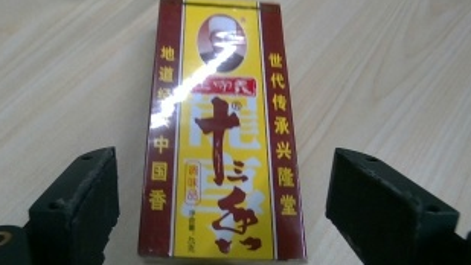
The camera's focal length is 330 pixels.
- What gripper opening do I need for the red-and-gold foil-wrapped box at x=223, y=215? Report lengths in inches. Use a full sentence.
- The width of the red-and-gold foil-wrapped box at x=223, y=215 is 2.2 in.
